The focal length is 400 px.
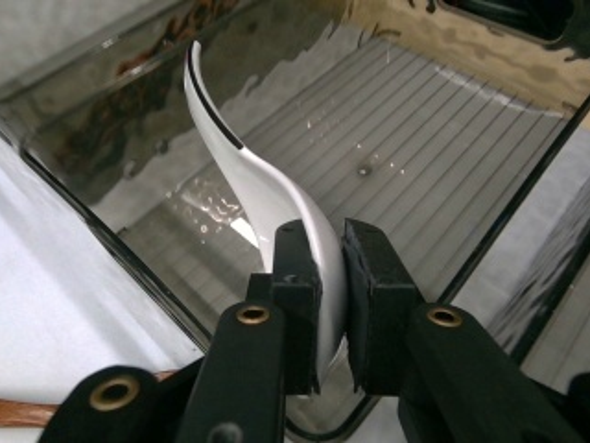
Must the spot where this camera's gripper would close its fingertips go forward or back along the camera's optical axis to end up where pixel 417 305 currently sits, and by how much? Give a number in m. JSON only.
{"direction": "back", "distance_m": 0.040}

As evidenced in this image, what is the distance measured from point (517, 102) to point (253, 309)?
25.8 centimetres

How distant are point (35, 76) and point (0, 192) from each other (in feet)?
0.36

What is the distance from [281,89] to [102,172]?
12.3 cm

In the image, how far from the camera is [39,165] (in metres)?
0.14

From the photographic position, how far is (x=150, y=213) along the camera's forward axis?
0.727ft

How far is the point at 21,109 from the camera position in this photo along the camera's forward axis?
0.552 feet

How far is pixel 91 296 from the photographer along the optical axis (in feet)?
0.64

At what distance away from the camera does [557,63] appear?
0.798 feet

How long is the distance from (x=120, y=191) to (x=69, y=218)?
0.05 metres

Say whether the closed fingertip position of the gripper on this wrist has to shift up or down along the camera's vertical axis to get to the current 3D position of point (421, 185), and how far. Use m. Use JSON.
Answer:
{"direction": "up", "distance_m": 0.027}

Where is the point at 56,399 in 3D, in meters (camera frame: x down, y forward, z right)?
(0.077, 0.170, -0.103)

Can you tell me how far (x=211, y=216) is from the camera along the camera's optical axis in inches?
8.60

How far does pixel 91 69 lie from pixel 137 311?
115mm

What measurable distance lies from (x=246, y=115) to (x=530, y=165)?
0.17 meters

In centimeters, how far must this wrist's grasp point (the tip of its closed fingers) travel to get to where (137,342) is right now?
11.6

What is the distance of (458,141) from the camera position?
24.2 cm

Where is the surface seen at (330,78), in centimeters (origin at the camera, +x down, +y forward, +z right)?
(-9.9, 27.9, 2.5)

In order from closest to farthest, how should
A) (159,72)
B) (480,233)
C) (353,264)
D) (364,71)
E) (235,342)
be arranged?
(235,342), (353,264), (159,72), (480,233), (364,71)

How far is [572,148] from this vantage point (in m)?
0.23

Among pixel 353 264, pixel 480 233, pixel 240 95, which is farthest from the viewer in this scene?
pixel 240 95

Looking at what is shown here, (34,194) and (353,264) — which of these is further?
(34,194)

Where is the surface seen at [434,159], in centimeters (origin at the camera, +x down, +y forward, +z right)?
(-3.6, 23.5, 8.1)

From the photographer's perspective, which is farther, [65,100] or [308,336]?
[65,100]

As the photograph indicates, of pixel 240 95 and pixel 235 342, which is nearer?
pixel 235 342

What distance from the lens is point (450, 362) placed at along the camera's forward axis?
0.191ft

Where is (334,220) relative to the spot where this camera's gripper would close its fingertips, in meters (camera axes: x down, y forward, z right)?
(-0.007, 0.102, 0.015)
